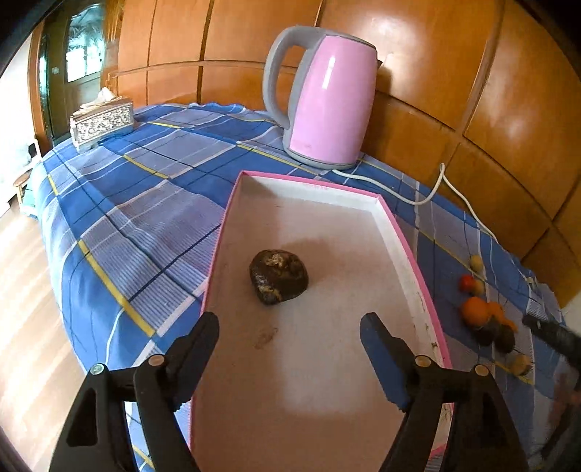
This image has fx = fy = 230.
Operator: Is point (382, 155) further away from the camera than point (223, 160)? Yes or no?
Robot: Yes
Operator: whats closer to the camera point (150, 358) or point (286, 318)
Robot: Point (150, 358)
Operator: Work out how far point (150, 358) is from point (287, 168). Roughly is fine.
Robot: 33 cm
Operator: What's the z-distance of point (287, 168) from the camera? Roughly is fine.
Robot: 35 cm
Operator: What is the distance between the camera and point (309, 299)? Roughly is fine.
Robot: 19 cm
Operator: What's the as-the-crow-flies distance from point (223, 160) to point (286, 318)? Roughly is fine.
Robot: 28 cm
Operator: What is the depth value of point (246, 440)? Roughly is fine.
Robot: 10 cm
